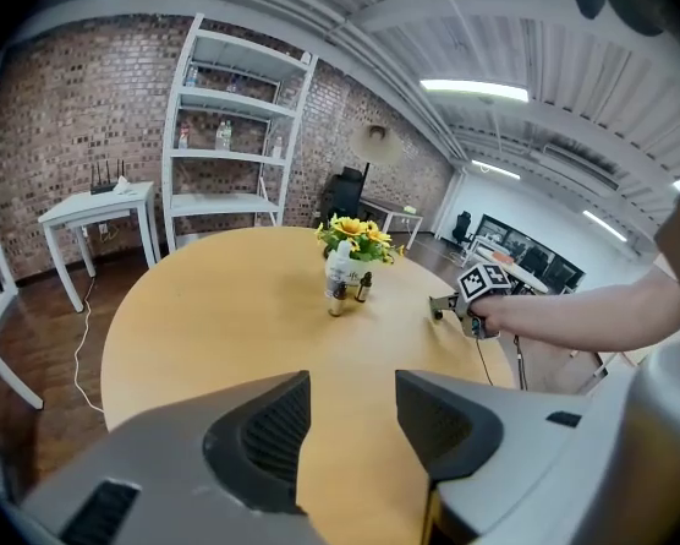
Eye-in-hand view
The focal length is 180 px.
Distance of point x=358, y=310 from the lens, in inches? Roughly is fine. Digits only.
17

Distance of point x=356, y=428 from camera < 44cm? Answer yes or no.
yes

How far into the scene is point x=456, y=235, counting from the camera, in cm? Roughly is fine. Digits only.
485

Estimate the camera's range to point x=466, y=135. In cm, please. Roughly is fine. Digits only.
304

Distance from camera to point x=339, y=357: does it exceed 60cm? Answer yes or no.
no

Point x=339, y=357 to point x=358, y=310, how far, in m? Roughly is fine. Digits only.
0.15

